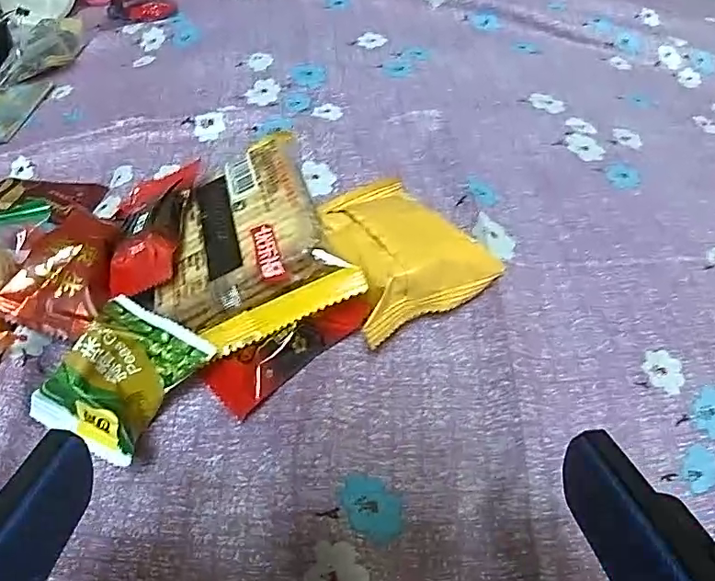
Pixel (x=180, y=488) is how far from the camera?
It's 0.166 m away.
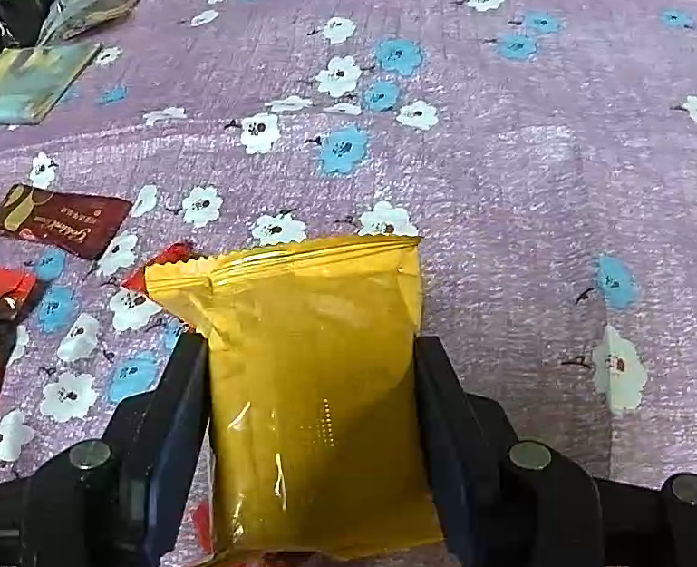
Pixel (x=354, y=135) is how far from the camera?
It's 0.229 m away.
